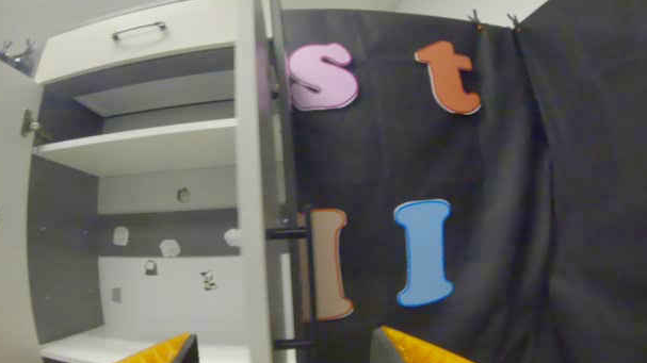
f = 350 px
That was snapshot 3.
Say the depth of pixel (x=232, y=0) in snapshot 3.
Roughly 0.581 m.

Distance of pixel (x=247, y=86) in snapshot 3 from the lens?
Roughly 0.243 m from the viewpoint.

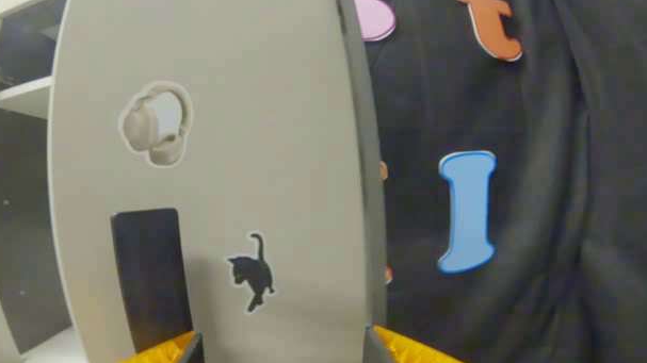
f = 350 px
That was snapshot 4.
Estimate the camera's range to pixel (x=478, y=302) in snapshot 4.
I'd say 0.760 m.

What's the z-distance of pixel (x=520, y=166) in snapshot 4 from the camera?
Roughly 0.766 m from the viewpoint.

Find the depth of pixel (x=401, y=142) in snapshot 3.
Maybe 0.906 m.

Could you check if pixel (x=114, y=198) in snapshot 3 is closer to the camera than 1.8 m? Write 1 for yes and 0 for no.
1

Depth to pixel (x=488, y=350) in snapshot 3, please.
I'd say 0.810 m.

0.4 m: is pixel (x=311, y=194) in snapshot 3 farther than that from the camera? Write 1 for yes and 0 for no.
1

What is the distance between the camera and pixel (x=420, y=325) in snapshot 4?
About 0.744 m.

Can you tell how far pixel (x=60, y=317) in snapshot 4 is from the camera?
That's 0.435 m.

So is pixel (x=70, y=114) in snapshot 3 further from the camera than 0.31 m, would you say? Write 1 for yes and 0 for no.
1

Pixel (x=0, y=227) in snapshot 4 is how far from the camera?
Its depth is about 0.325 m.

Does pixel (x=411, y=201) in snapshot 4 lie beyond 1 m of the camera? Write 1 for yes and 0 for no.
0

